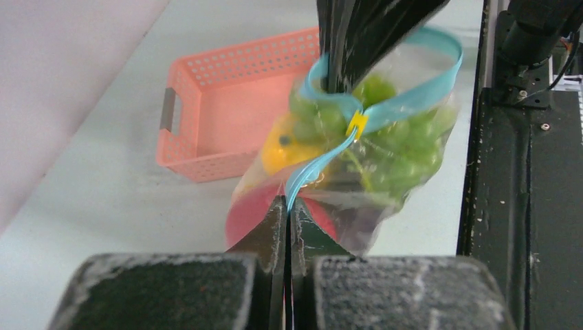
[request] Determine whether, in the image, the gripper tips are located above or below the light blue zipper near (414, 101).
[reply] below
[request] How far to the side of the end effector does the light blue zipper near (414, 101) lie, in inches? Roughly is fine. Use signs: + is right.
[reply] +3
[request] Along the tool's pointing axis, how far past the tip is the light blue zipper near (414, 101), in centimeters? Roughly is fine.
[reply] 6
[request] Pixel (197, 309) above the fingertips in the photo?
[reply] no
